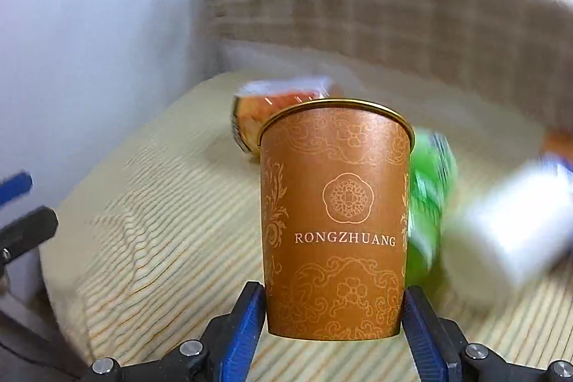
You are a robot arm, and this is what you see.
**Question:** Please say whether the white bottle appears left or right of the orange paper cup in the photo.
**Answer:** Right

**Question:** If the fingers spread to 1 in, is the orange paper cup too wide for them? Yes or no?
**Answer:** Yes

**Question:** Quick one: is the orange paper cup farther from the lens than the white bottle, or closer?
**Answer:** Closer

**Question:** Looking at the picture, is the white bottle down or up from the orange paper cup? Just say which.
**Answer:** Down

